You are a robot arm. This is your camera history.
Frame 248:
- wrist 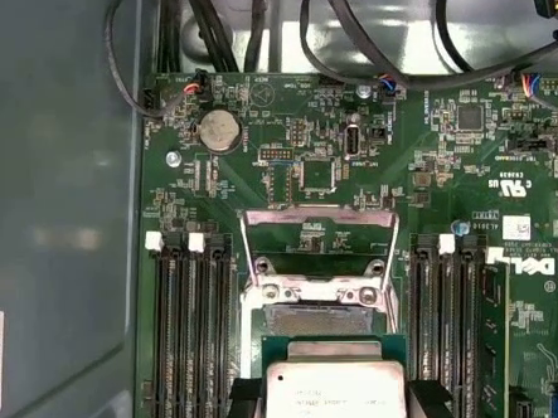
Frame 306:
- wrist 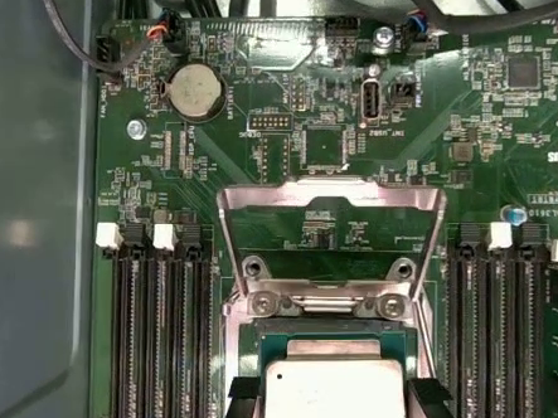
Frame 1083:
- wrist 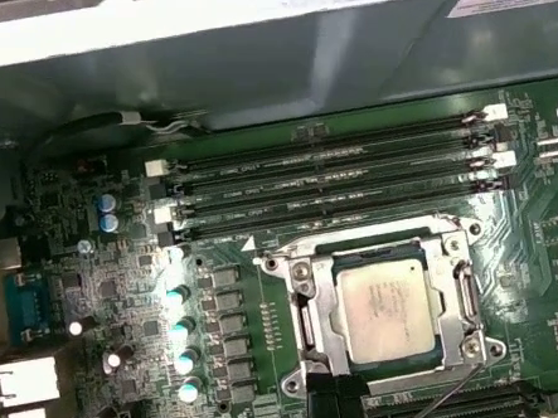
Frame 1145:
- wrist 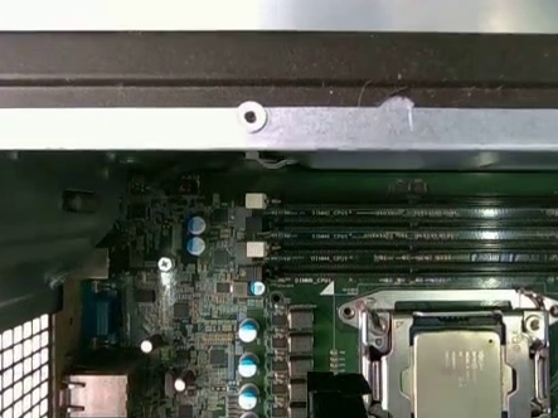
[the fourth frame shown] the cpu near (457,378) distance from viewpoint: 215 mm.
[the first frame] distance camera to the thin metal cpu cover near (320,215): 239 mm.
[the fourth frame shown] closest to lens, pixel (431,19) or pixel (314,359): Pixel (431,19).
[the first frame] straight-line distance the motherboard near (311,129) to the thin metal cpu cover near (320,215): 44 mm.
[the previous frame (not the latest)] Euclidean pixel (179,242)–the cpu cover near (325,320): 72 mm.
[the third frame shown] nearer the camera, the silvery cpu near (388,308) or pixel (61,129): Pixel (61,129).
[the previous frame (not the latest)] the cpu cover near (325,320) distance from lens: 220 mm.
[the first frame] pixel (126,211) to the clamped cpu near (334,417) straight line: 145 mm.
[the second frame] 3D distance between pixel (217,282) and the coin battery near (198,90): 73 mm.
